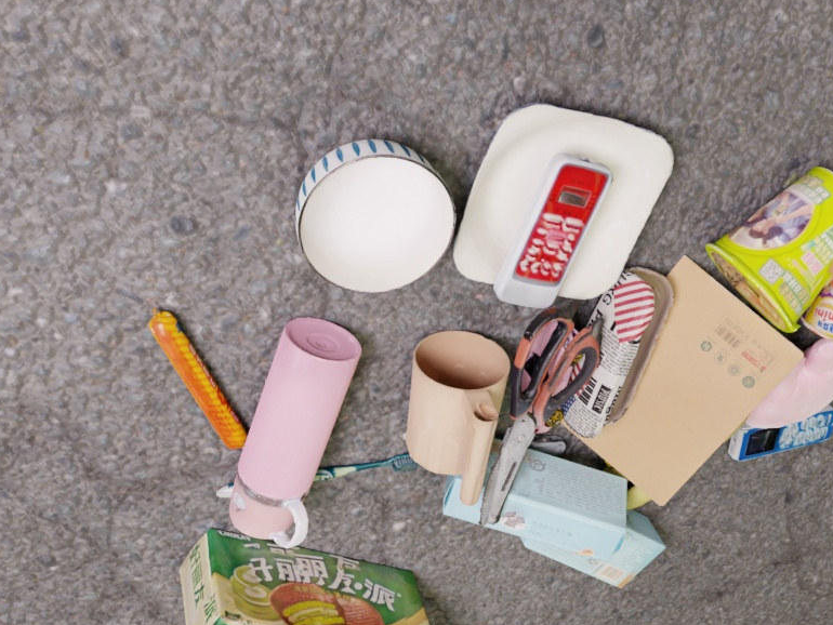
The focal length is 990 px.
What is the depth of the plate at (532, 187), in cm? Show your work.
Opposite edges: (601, 116), (508, 303)
Actual size parallel to the image plane: about 17.2 cm
Apparent size = sqrt((601 - 508)^2 + (303 - 116)^2) = 209 px
Depth = focal length * actual size / apparent size = 990 * 17.2 / 209 = 81.5 cm
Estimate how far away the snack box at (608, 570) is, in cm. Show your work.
Opposite edges: (528, 549), (648, 518)
Actual size parallel to the image plane: about 13.6 cm
Apparent size = sqrt((648 - 528)^2 + (549 - 518)^2) = 124 px
Depth = focal length * actual size / apparent size = 990 * 13.6 / 124 = 108.6 cm
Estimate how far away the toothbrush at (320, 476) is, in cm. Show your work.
Opposite edges: (216, 493), (414, 460)
Actual size parallel to the image plane: about 18.8 cm
Apparent size = sqrt((414 - 216)^2 + (493 - 460)^2) = 201 px
Depth = focal length * actual size / apparent size = 990 * 18.8 / 201 = 92.6 cm
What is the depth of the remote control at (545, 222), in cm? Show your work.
Opposite edges: (586, 161), (517, 306)
Actual size parallel to the image plane: about 13.0 cm
Apparent size = sqrt((586 - 517)^2 + (306 - 161)^2) = 161 px
Depth = focal length * actual size / apparent size = 990 * 13.0 / 161 = 79.9 cm
